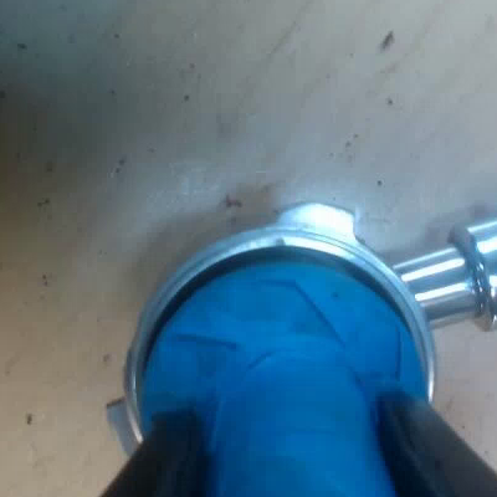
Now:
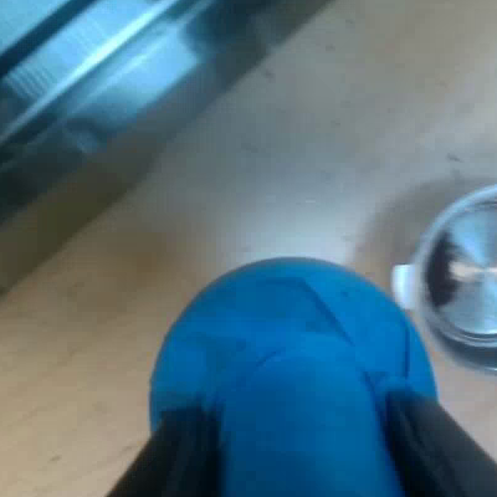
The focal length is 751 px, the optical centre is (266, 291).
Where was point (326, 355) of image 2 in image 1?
moved
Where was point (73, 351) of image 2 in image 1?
out of view
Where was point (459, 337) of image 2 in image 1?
hidden
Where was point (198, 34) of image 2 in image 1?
out of view
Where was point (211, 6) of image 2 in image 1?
out of view
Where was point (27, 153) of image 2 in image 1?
out of view
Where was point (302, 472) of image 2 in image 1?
moved
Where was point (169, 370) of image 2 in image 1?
moved
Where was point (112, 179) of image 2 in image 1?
out of view
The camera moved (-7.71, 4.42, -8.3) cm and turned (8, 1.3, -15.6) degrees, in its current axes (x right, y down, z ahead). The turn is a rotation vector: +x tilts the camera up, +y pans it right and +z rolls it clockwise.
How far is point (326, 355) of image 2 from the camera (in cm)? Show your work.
Match in image 1: it moved, so can't triangulate
Depth ≈ 11.7 cm
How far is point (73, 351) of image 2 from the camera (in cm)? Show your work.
Match in image 1: out of view, so can't triangulate
Depth ≈ 24.5 cm
